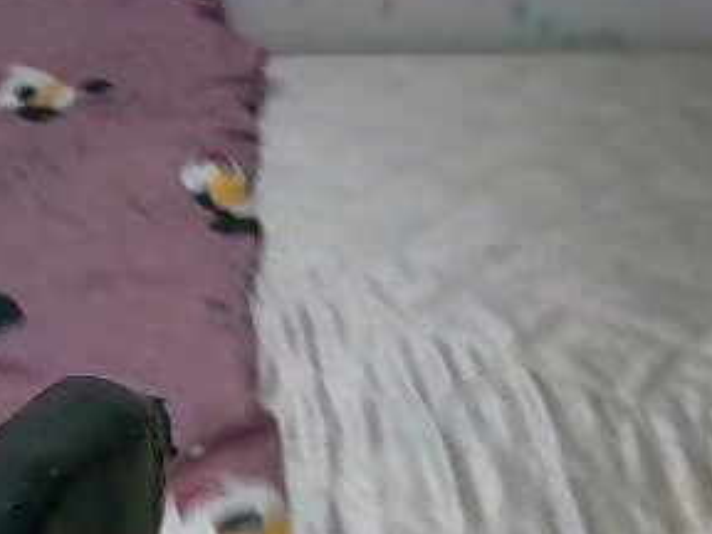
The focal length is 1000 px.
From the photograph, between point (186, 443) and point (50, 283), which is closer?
point (186, 443)

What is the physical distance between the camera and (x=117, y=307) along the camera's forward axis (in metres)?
0.745

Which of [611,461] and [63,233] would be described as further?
[63,233]

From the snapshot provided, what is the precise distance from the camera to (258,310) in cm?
78.1

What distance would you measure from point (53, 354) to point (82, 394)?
62.7 centimetres

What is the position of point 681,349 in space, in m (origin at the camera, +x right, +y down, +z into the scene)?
(0.240, 0.061, 0.726)

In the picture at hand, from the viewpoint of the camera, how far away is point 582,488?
59.1 cm

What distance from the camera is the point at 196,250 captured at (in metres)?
0.828

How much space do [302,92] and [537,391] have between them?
2.162 ft

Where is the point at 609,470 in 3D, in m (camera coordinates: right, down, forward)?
(0.156, 0.126, 0.605)

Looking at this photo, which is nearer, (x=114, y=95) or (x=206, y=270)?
(x=206, y=270)

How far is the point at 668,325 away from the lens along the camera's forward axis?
75.8cm

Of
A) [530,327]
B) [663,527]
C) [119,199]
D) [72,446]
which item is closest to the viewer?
[72,446]

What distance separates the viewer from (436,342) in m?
0.739

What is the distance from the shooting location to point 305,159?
1.054m

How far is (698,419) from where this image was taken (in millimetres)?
650

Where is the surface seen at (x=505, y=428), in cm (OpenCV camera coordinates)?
(9.8, 10.5, 64.5)

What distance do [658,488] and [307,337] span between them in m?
0.281

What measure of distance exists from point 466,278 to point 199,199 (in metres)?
0.246

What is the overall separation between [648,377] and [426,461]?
187 millimetres

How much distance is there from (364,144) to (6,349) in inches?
19.76

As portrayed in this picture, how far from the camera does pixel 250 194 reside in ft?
3.037

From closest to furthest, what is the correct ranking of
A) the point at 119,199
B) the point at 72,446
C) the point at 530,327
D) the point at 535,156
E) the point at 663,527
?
1. the point at 72,446
2. the point at 663,527
3. the point at 530,327
4. the point at 119,199
5. the point at 535,156
